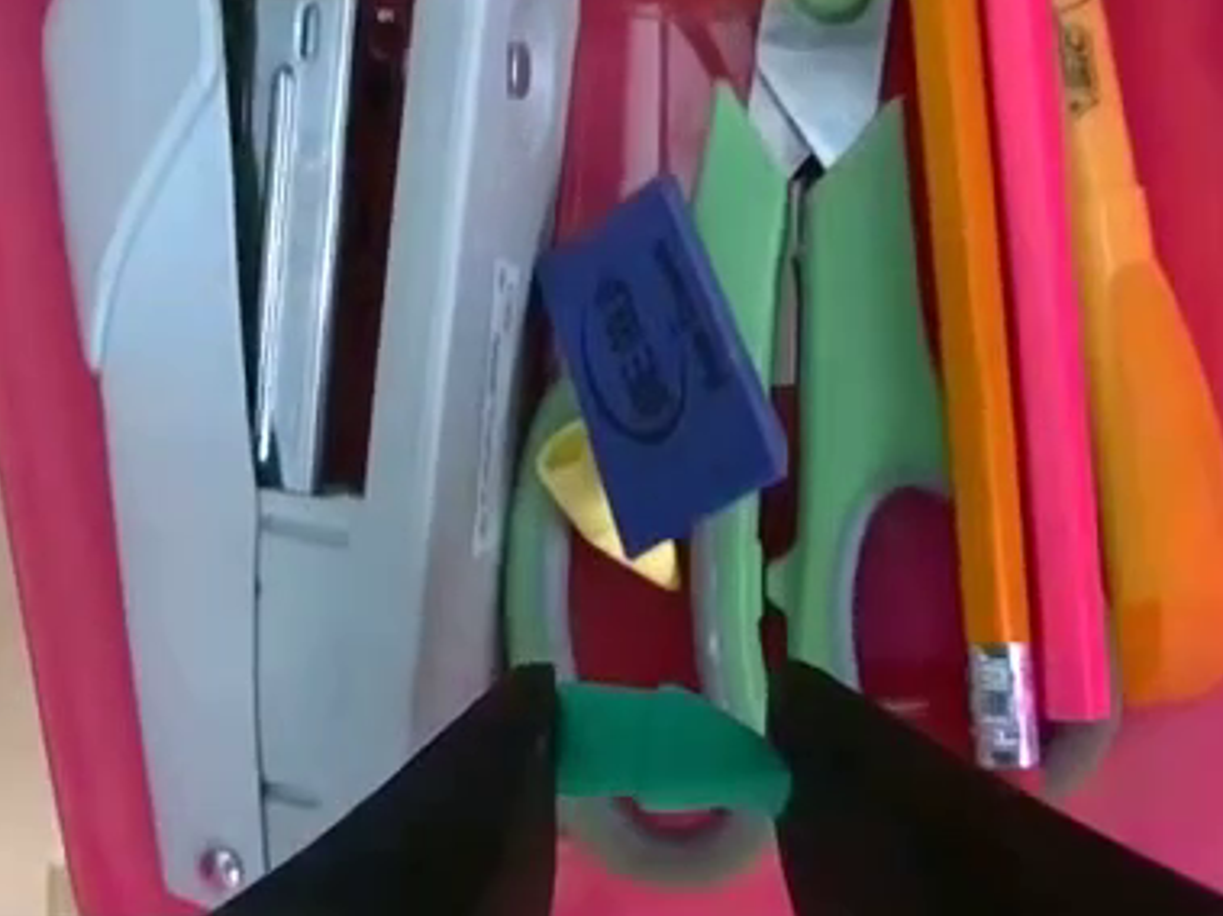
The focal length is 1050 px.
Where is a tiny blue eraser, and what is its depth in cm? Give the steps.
Position in the image: (672, 398)
Edge pixels: (579, 396), (734, 331)
Size in pixels = √((734 - 579)² + (396 - 331)²) = 168 px
Physical size ≈ 1.9 cm
Distance = focal length × physical size / size in pixels = 1050 × 1.9 / 168 = 11.9 cm
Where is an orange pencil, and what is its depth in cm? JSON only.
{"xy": [953, 40], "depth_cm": 11.9}
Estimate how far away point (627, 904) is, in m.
0.138
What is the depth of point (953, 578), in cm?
13.2
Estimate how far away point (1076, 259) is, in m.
0.122
